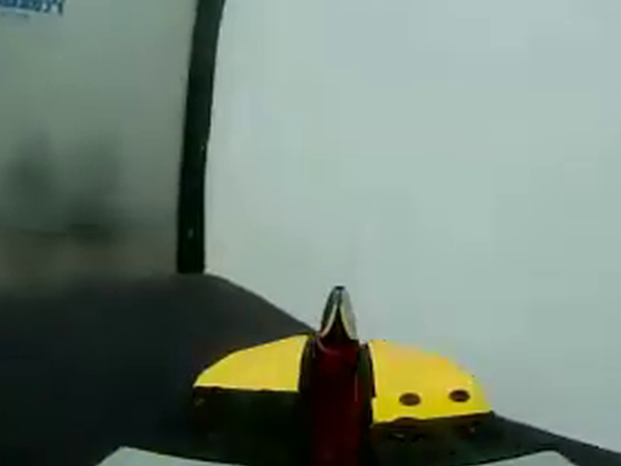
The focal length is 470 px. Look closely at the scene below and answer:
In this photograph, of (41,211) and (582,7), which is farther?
(41,211)

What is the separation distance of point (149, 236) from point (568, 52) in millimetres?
895

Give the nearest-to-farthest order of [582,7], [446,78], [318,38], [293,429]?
[293,429] < [582,7] < [446,78] < [318,38]

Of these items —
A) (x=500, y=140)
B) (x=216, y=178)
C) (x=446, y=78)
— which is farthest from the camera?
(x=216, y=178)

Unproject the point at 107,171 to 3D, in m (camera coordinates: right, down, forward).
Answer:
(-0.426, -0.110, 0.919)

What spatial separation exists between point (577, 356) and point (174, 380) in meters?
0.450

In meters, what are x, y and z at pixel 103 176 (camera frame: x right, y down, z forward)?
(-0.434, -0.100, 0.915)

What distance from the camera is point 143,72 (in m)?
0.908

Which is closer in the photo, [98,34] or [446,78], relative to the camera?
[446,78]

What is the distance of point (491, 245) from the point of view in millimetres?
484

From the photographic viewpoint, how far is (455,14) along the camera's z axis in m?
0.482

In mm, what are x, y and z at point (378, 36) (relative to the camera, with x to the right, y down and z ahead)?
(90, -260, 583)

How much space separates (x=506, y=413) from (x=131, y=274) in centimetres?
81.2

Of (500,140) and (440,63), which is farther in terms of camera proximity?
(440,63)

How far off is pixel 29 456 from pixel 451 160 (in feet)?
1.766

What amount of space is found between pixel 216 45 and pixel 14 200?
0.546 m

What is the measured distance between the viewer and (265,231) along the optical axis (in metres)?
0.835

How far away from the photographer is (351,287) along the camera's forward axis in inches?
26.28

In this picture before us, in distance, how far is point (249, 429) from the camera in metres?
0.075

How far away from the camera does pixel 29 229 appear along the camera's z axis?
0.844m

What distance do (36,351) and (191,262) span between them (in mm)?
530

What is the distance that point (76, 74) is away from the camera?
2.699ft

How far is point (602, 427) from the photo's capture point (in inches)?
15.40
